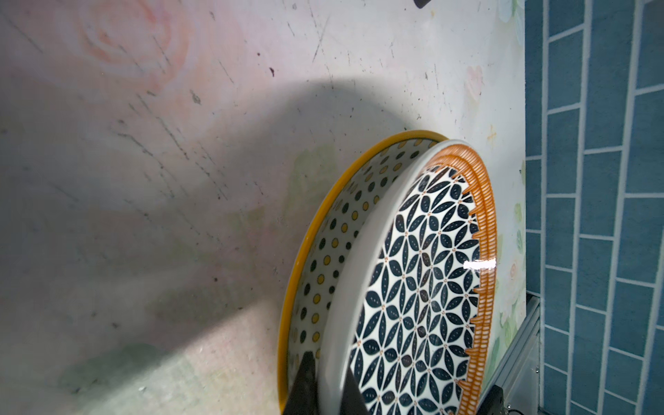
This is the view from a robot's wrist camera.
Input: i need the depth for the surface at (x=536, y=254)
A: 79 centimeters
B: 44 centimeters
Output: B: 44 centimeters
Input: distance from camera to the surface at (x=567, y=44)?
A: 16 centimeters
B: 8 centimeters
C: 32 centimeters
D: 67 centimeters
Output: C: 32 centimeters
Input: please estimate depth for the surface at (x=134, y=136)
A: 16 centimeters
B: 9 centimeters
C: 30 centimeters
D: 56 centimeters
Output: B: 9 centimeters
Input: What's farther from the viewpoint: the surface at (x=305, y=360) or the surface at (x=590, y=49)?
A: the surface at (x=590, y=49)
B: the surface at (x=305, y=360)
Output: A: the surface at (x=590, y=49)
